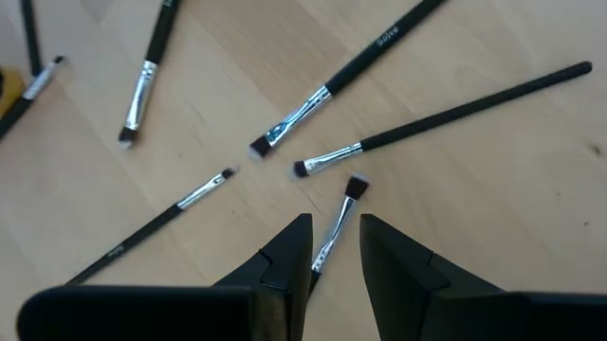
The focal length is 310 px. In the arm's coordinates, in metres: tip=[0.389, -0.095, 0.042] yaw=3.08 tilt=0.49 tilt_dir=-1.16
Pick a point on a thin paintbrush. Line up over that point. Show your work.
Thin paintbrush: pixel (338, 225)
Spot straight below the gripper: (349, 218)
Offset right in the picture: about -0.005 m
Offset up in the picture: about -0.003 m
Picture right, in the arm's axes = (cos(yaw), sin(yaw)) = (cos(3.08), sin(3.08)) = (-0.998, 0.062)
Picture up, in the arm's axes = (-sin(yaw), cos(yaw)) = (-0.062, -0.998)
Move = offset right * picture right + offset up * picture up = -0.005 * (-0.998, 0.062) + (-0.003) * (-0.062, -0.998) = (0.005, 0.003) m
Target = tip + move = (0.389, -0.095) + (0.005, 0.003) = (0.394, -0.092) m
Length of the move = sqrt(0.005^2 + 0.003^2) = 0.006 m
Lined up before the move (within 0.02 m)? 0.006 < 0.02, so yes
